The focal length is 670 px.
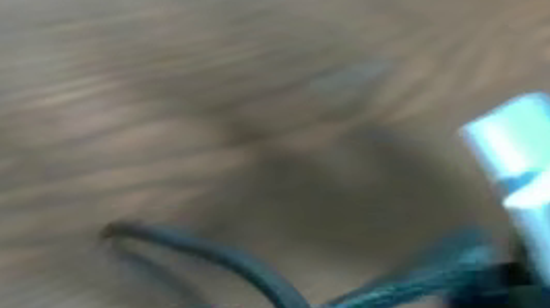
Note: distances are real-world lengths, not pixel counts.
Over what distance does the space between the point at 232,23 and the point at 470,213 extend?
0.723ft

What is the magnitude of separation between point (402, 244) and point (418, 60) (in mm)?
164

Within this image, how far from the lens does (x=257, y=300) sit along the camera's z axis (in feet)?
1.274

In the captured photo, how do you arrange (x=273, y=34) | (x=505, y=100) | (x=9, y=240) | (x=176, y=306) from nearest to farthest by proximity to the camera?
(x=9, y=240) → (x=176, y=306) → (x=273, y=34) → (x=505, y=100)

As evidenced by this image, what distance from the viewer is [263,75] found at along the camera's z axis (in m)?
0.460

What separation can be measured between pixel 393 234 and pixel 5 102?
253 millimetres

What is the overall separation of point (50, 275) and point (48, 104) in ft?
0.319

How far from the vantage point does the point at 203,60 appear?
17.42 inches

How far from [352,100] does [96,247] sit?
21.4 cm

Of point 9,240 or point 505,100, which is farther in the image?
point 505,100

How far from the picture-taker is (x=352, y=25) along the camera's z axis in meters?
0.520

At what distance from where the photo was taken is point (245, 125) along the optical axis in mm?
435

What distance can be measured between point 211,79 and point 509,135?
0.285 m

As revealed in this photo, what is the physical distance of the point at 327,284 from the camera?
412 millimetres

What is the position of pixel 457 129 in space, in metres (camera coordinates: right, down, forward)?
(0.145, -0.020, 0.523)

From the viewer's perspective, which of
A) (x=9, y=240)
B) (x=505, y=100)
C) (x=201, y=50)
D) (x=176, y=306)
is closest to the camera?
(x=9, y=240)

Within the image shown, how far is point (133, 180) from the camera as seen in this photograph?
386 millimetres

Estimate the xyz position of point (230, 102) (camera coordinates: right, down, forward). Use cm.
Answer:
(-2.8, -3.4, 43.8)

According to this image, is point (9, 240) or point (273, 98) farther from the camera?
point (273, 98)

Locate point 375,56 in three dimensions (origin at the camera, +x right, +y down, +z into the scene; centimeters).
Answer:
(7.9, -7.6, 51.6)

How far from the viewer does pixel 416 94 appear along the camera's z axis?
51.9 cm

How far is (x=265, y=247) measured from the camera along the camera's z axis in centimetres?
40.5
